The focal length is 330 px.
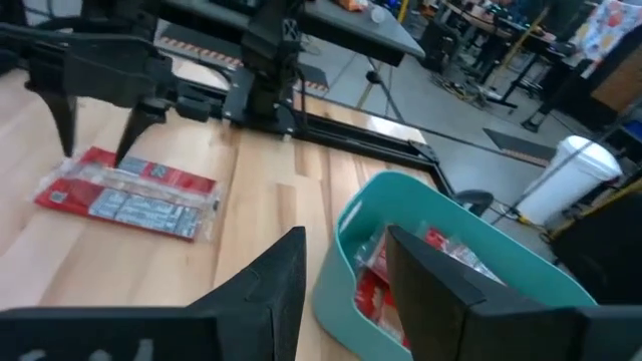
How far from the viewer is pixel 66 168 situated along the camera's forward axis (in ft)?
1.212

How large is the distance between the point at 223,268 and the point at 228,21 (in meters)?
0.639

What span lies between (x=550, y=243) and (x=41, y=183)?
8.580ft

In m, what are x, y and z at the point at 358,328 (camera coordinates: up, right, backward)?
(-0.133, 0.037, -0.294)

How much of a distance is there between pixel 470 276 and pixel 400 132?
715 mm

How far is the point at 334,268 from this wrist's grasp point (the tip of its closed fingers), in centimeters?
18.8

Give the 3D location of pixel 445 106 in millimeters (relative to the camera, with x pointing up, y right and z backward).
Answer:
(859, 1444, -3660)

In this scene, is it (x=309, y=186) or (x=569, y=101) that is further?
(x=569, y=101)

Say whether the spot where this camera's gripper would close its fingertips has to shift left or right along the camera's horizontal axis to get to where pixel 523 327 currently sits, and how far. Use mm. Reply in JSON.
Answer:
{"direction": "right", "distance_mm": 18}

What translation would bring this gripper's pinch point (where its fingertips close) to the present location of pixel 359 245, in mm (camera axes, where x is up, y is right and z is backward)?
(-62, 43, -310)

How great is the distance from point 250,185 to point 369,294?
0.747ft

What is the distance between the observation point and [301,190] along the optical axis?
1.628 feet

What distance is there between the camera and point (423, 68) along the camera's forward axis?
4.535 metres

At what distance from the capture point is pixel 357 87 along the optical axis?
3206mm

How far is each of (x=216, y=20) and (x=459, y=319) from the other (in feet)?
2.825

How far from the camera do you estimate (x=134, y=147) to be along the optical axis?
43.9 centimetres

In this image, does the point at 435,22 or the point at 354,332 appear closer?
the point at 354,332

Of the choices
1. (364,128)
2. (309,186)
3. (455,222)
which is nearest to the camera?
(455,222)

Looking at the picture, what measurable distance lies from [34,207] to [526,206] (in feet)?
8.887

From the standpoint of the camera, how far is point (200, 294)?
32.4cm

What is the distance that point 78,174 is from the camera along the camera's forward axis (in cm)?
36.3

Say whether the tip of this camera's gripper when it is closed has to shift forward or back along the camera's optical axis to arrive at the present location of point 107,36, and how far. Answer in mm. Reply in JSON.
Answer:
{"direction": "forward", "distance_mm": 139}

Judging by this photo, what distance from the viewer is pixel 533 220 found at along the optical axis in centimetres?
232.5

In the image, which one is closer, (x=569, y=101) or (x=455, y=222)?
(x=455, y=222)

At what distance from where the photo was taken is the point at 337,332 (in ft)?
1.062

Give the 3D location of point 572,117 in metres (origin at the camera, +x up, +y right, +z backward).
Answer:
(0.930, 3.639, -4.600)

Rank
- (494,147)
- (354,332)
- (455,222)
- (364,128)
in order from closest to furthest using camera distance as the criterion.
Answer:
1. (354,332)
2. (455,222)
3. (364,128)
4. (494,147)
